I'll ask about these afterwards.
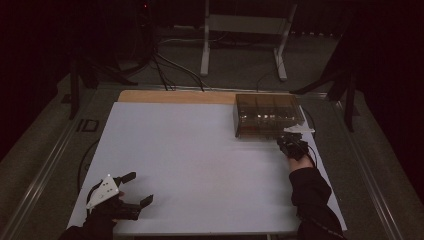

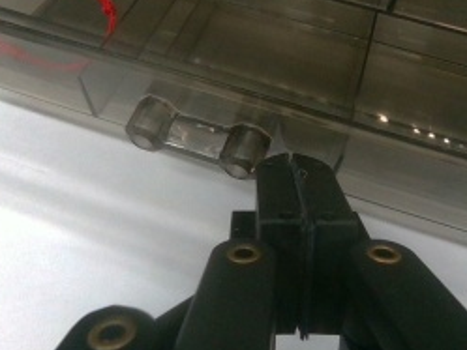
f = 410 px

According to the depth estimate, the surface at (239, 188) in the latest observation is 16 cm from the camera.
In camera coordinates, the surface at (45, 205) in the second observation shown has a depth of 15 cm.
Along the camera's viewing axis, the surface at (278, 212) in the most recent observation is 8 cm out.
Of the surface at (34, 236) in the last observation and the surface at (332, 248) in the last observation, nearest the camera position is the surface at (332, 248) in the last observation.
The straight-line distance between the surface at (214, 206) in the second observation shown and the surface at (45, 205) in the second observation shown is 6 cm.
